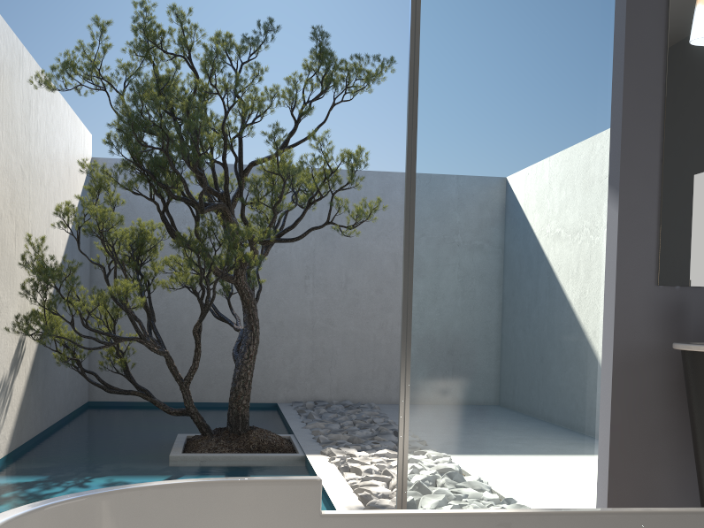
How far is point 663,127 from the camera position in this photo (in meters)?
3.45

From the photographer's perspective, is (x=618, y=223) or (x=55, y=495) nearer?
(x=618, y=223)

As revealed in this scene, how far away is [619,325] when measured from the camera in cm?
337

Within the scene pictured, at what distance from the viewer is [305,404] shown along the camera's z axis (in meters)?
8.59

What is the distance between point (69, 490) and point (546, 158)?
332 centimetres

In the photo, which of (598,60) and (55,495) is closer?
(598,60)

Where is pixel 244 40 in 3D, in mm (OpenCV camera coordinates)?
(-805, -1658, 6009)

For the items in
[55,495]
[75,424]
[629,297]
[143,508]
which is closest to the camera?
[143,508]

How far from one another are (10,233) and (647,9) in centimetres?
430

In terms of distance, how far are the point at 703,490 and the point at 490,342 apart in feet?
3.31

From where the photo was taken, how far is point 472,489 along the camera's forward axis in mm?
3345

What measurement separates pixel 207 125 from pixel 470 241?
2.58 m

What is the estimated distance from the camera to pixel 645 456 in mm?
3357

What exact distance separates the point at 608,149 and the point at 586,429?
1.23 m

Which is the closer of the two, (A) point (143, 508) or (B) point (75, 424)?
(A) point (143, 508)

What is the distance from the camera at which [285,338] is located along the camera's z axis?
909cm

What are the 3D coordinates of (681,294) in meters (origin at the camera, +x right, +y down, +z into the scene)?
(1.42, 0.14, 3.42)

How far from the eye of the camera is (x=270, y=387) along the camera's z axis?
9030 millimetres

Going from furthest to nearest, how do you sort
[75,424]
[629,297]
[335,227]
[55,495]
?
[75,424] → [335,227] → [55,495] → [629,297]

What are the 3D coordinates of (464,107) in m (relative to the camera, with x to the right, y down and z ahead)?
(0.48, -0.66, 3.44)

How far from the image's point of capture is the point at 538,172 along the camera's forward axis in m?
3.47

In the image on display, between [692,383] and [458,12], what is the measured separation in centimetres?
180

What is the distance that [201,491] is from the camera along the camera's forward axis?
152 cm
